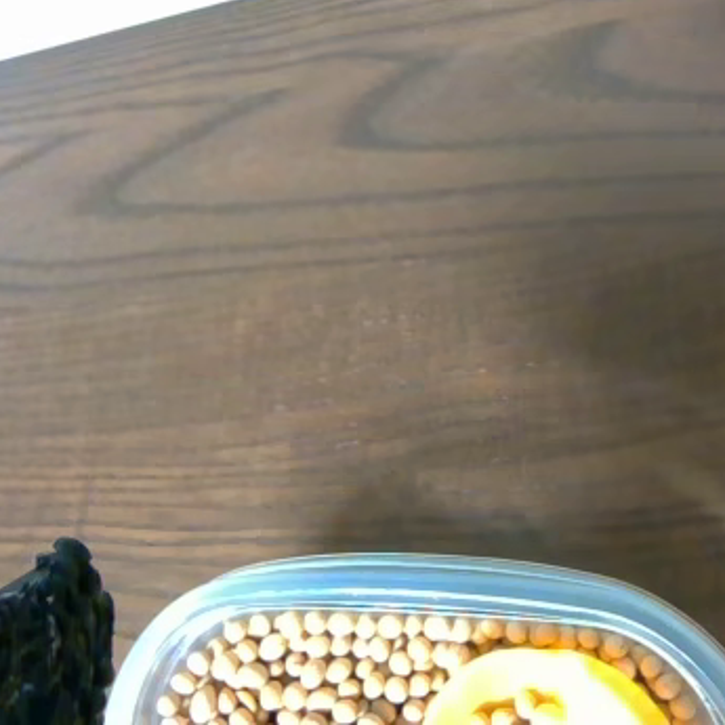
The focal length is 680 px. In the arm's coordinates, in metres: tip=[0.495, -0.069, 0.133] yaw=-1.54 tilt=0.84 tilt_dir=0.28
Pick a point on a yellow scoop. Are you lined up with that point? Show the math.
Yellow scoop: at (585, 690)
Where the gripper would land if lowered vertically: (500, 603)
Gap right in the image ≈ 0.017 m
Gap up in the image ≈ -0.020 m
Image right, in the arm's axes = (cos(yaw), sin(yaw)) = (cos(-1.54), sin(-1.54)) = (0.031, -1.000)
Image up, in the arm's axes = (-sin(yaw), cos(yaw)) = (1.000, 0.031)
Move = gap right · image right + gap up · image up = 0.017 · (0.031, -1.000) + (-0.020) · (1.000, 0.031) = (-0.019, -0.018) m
New position = tip + move = (0.495, -0.069) + (-0.019, -0.018) = (0.476, -0.087) m
Length of the move = √((-0.019)² + (-0.018)²) = 0.026 m
Lined up (within 0.02 m)? 0.026 ≥ 0.02, so no
